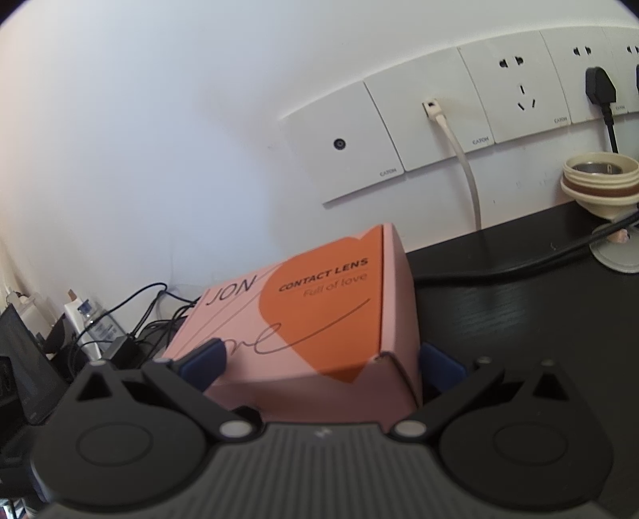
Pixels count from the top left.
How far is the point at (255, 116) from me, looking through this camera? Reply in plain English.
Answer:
Around 24.9 cm.
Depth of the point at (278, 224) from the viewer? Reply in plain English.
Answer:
Close to 30.9 cm.
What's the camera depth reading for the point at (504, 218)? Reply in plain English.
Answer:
I'd estimate 23.9 cm.
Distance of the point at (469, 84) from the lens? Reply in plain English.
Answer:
I'd say 18.2 cm.
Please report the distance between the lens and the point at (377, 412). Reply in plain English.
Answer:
It's roughly 11.5 cm from the lens.
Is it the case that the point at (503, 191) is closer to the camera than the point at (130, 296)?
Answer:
yes
